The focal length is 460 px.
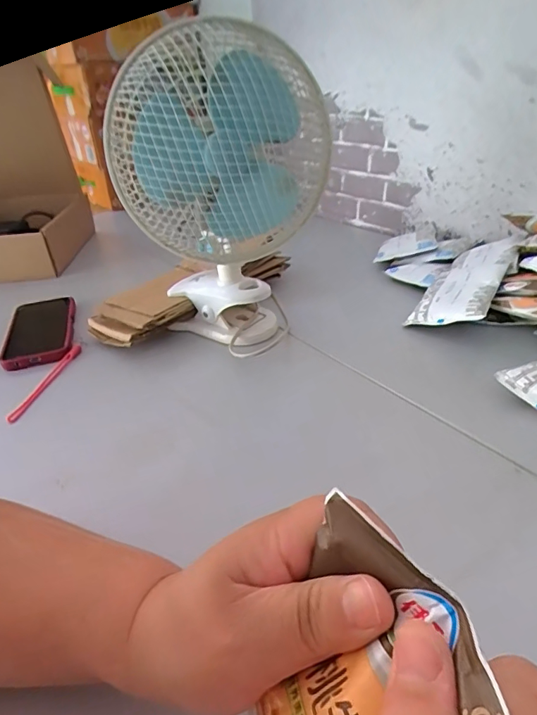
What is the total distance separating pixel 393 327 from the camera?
593mm

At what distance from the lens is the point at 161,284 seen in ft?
2.154

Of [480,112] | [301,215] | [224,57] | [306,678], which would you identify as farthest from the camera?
[480,112]

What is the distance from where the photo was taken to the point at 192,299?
2.015 ft

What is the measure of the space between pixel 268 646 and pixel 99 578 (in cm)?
11.0

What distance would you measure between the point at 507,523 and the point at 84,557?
287 mm

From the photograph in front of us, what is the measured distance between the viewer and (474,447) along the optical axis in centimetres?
38.9

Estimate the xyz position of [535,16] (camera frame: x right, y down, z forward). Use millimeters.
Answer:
(324, -414, 559)

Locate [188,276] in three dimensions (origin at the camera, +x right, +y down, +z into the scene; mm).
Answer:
(-109, -111, 629)

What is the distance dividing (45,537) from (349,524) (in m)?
0.178

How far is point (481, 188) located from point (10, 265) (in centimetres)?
82.8

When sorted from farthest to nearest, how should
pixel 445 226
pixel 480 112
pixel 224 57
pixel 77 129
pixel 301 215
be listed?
pixel 77 129, pixel 445 226, pixel 480 112, pixel 301 215, pixel 224 57

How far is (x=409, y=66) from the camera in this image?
0.724 meters

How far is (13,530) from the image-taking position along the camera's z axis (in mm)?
257

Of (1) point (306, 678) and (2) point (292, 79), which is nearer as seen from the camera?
(1) point (306, 678)

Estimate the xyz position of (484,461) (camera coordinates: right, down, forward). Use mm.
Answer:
(177, 85, 378)

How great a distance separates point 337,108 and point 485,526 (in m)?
0.773

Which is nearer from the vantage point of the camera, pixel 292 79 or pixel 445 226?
pixel 292 79

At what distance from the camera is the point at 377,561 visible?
160 millimetres

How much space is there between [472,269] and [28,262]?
0.750m

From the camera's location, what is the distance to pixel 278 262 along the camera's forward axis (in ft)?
2.315

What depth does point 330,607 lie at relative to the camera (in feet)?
0.521

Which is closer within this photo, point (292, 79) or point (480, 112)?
point (292, 79)
